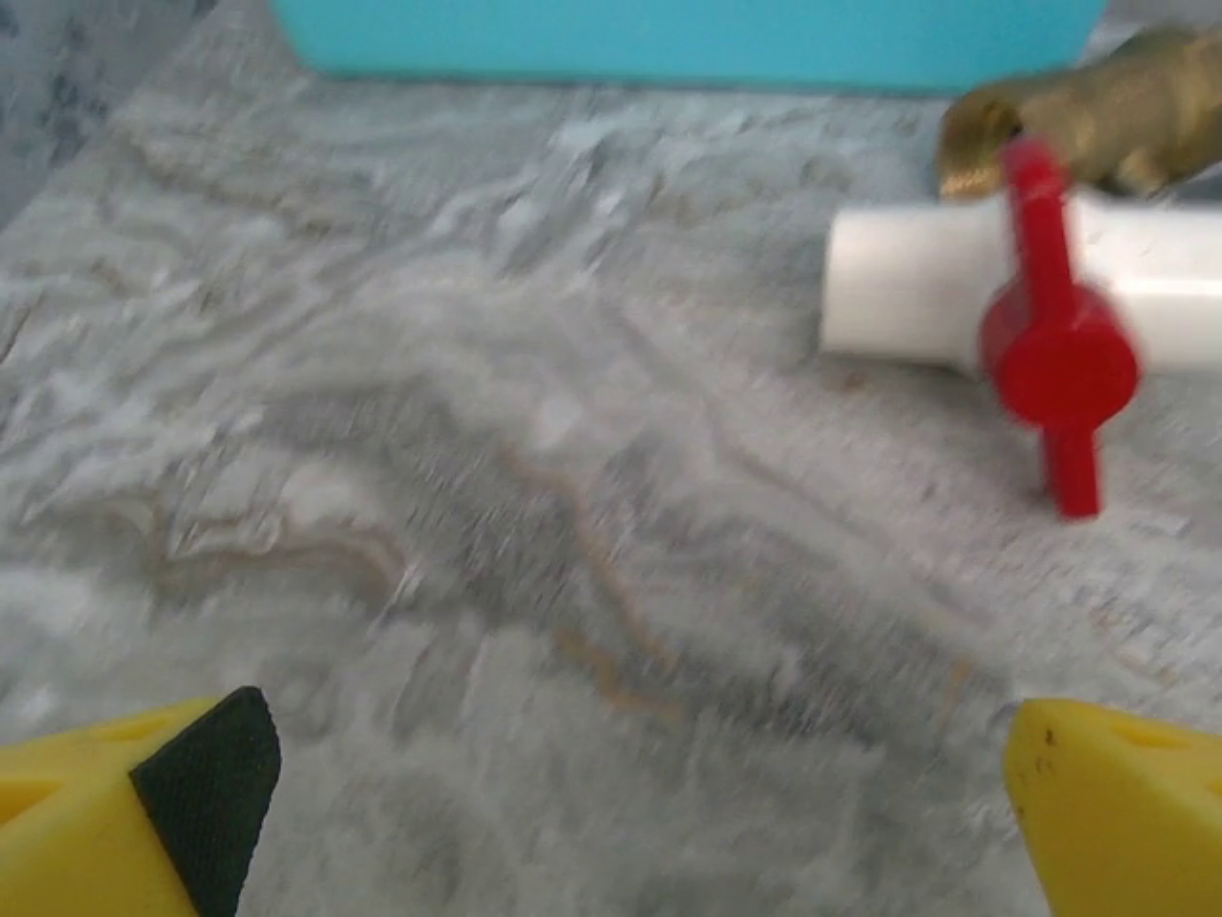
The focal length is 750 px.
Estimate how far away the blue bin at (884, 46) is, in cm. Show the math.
Actual span ≈ 24.0 cm
Edge pixels: (294, 46), (1083, 46)
Apparent span = 1083 − 294 = 789 px
Distance from the camera = focal length × actual span ÷ apparent span = 750 × 24.0 ÷ 789 = 22.8 cm
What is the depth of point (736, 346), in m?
0.178
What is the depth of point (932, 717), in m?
0.129
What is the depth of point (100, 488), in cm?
16.8
